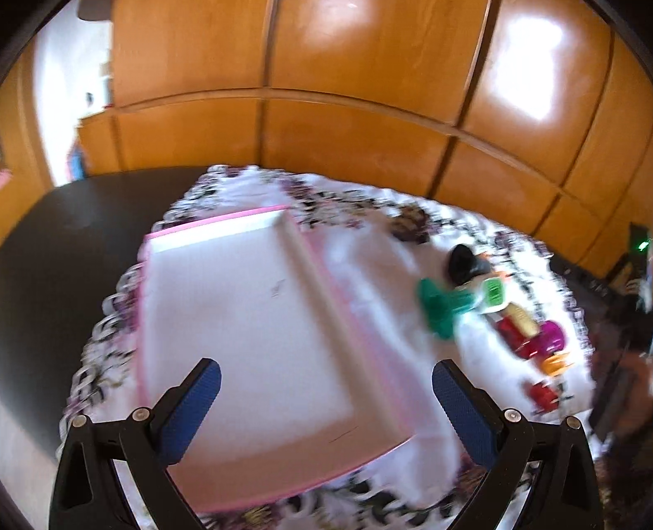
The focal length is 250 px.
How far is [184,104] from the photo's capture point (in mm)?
390

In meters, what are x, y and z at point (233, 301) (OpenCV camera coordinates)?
(-0.096, 0.036, 0.249)

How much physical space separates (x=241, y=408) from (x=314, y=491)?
9.2cm

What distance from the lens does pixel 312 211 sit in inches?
15.23

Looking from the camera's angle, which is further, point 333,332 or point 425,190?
point 425,190

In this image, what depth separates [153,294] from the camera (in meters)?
0.23

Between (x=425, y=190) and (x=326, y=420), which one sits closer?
(x=326, y=420)

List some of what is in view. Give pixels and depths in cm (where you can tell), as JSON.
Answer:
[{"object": "shallow pink-rimmed tray", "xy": [245, 327], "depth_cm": 23.0}, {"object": "dark bench", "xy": [80, 228]}]

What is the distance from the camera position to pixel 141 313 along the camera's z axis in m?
0.20

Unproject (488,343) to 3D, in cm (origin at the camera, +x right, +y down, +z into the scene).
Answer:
(21.0, 9.7, 26.8)

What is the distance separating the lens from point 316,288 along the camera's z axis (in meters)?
0.27

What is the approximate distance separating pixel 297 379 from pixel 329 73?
1.580ft

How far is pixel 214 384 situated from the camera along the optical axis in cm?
9.4

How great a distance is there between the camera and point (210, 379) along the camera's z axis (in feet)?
0.30

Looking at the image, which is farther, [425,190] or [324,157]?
[425,190]

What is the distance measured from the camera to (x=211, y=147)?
47.1 centimetres

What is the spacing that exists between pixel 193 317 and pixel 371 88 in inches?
18.40

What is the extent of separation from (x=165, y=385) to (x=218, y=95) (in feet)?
1.65
